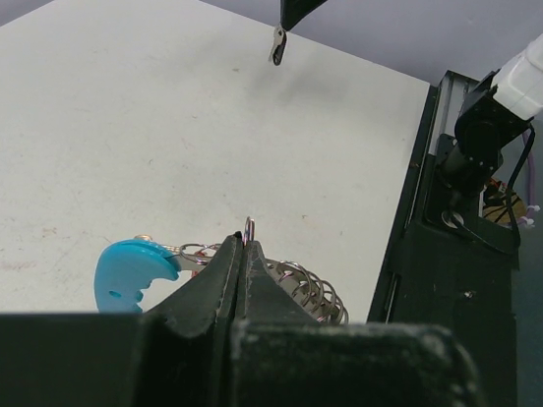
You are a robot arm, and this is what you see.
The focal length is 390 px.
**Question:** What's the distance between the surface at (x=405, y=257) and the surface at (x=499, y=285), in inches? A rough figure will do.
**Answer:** Approximately 4 in.

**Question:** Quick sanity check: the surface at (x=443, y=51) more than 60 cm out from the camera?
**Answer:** yes

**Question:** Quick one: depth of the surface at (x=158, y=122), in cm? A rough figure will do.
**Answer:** 54 cm from the camera.

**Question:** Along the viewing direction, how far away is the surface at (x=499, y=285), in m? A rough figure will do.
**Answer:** The depth is 0.47 m.

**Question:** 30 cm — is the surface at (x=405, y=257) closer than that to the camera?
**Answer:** no

